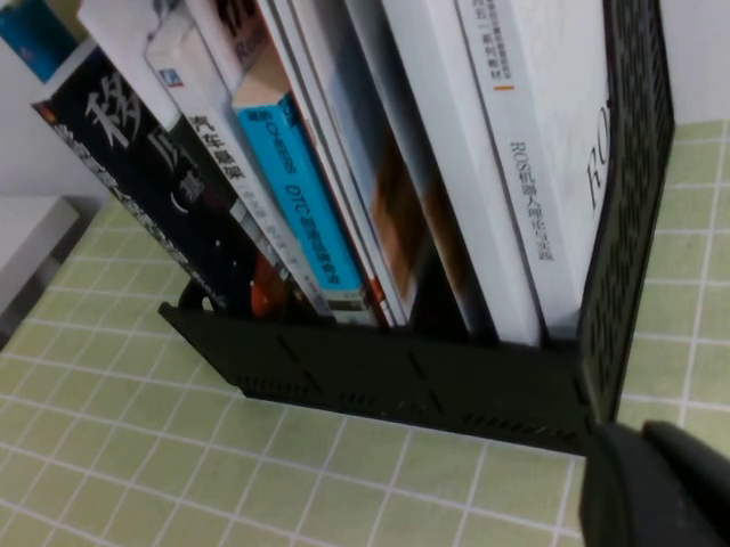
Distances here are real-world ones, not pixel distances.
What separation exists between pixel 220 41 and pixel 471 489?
0.878 feet

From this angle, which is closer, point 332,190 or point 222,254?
point 332,190

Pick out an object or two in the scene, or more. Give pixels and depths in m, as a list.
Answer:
- holder [388,377]: 0.382 m

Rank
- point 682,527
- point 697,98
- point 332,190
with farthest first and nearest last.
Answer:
point 697,98
point 332,190
point 682,527

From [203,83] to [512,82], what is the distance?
0.390 feet

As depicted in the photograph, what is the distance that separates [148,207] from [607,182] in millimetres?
231

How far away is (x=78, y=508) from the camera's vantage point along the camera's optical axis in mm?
498

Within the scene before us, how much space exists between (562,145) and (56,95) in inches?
8.28

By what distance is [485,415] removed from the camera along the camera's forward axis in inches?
14.88

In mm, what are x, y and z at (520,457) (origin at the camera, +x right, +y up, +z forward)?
(92, -99, 387)

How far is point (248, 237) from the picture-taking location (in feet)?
1.373

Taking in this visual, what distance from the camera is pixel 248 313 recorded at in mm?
426

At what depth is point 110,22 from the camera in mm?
256

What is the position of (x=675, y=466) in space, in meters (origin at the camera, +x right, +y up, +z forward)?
(0.044, -0.026, 0.097)

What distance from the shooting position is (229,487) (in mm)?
456

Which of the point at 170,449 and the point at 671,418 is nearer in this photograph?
the point at 671,418

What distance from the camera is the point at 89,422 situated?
0.552m

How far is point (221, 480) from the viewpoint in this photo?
1.516 ft
